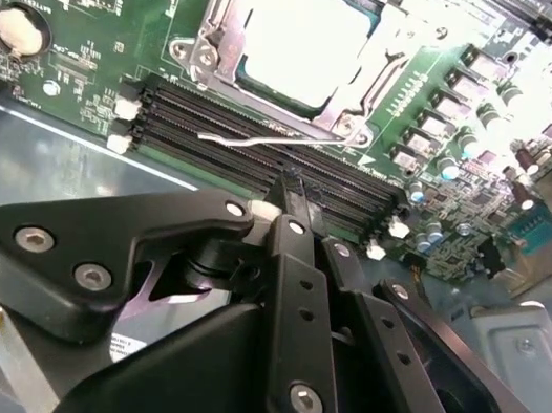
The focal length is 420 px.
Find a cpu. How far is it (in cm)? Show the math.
Pixel: (309, 39)
Opposite edges: (252, 16), (352, 66)
Span in the image = √((352 - 252)² + (66 - 16)²) = 112 px
True span ≈ 4.5 cm
Distance from the camera = focal length × true span / span in the image = 420 × 4.5 / 112 = 16.9 cm
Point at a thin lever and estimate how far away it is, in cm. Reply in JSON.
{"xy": [289, 140], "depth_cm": 20.4}
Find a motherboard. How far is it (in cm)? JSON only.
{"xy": [52, 39], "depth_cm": 18.5}
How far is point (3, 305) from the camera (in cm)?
7.0
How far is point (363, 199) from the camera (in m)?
0.23
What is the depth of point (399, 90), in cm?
18.5
